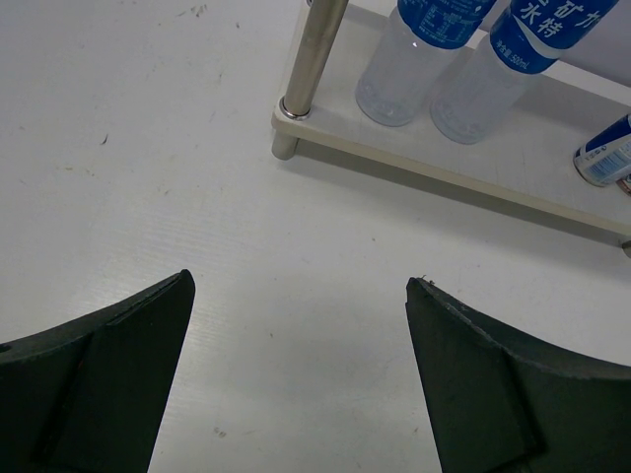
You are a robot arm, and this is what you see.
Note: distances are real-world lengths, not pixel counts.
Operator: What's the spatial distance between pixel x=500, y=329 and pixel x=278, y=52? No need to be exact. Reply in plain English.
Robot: approx 0.46m
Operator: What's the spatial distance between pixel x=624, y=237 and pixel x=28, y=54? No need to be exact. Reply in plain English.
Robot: approx 0.72m
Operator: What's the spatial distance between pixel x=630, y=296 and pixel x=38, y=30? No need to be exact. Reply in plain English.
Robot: approx 0.72m
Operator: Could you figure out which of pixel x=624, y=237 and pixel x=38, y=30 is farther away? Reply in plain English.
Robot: The farther one is pixel x=624, y=237.
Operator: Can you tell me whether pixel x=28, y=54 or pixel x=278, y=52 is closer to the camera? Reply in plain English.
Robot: Pixel x=28, y=54, it seems.
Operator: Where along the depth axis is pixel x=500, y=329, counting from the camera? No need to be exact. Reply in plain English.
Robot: Its depth is about 0.09m.
